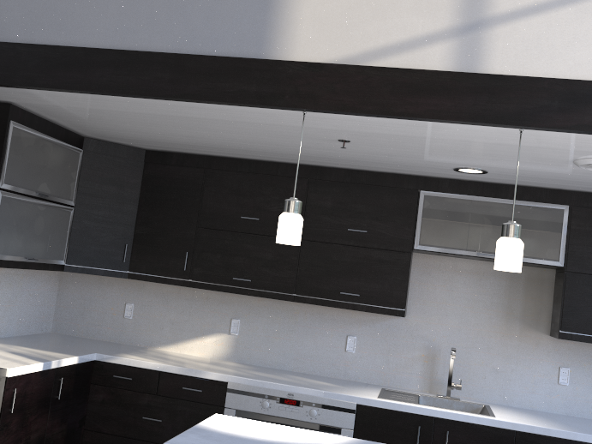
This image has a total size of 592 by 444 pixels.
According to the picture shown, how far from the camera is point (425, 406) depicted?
4498 millimetres

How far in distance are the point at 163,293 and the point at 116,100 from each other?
2.10 m

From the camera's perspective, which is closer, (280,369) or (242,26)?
(242,26)

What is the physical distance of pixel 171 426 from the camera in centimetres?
471

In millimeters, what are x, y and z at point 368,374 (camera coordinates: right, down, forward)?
(489, 1025, 5201)

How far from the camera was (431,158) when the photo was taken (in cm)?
426

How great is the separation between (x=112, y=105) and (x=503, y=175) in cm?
230

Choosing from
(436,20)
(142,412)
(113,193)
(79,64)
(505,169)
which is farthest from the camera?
(113,193)

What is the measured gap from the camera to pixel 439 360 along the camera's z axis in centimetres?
513

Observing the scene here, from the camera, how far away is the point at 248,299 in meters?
5.39

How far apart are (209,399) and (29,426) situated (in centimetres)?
108

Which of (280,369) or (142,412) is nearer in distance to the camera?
(142,412)

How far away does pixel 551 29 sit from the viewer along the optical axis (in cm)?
291

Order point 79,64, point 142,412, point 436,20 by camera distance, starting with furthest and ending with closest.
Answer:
point 142,412 > point 79,64 > point 436,20

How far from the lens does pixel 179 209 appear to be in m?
5.18

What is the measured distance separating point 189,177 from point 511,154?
88.4 inches

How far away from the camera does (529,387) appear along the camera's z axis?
16.5 ft

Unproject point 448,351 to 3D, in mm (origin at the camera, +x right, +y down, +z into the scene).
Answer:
(1009, 854, 5130)

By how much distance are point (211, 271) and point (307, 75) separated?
7.72ft

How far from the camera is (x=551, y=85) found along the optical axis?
2.87 m

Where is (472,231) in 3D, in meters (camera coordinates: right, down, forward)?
(1.11, 0.05, 4.84)

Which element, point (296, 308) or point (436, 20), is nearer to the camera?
point (436, 20)

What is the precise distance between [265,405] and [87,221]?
5.56 feet
